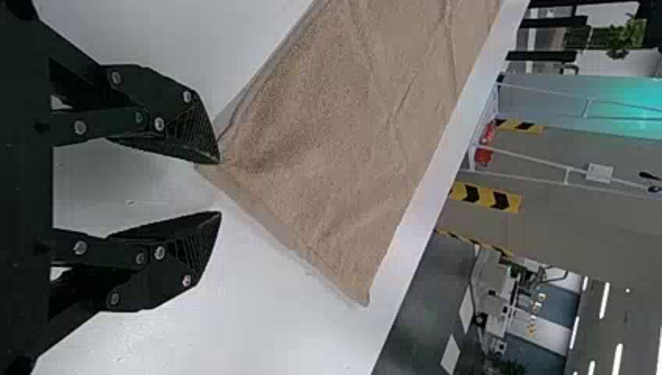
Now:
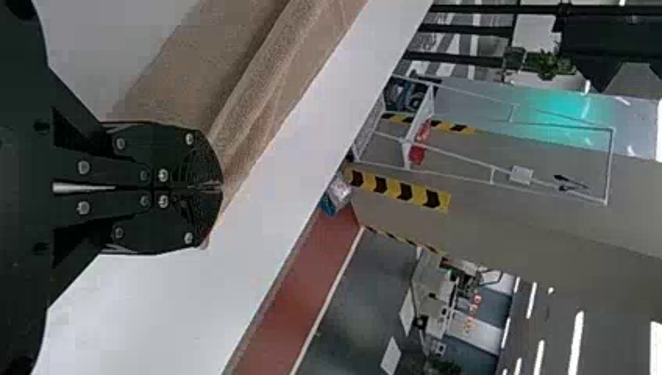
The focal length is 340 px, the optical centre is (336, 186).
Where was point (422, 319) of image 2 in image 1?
[481, 317]
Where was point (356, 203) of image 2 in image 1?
hidden
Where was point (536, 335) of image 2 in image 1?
[612, 338]
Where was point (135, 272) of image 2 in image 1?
[331, 314]
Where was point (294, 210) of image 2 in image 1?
[417, 244]
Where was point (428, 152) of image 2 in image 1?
[495, 154]
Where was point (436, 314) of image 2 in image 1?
[496, 312]
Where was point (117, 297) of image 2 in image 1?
[322, 334]
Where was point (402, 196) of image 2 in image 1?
[468, 198]
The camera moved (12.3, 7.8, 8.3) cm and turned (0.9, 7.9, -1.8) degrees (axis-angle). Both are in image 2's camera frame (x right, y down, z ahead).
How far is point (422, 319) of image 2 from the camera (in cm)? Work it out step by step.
Same point in image 1: (481, 317)
Lens distortion: small
Corrected for the turn = (481, 317) rotated by (-0.9, -7.9, 1.8) degrees = (425, 321)
Disparity in x = 425 - 422 = 3 px, too small to triangulate
Depth ≈ 850.8 cm
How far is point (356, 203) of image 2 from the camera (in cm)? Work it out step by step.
Same point in image 1: hidden, so can't triangulate
Depth ≈ 278.1 cm
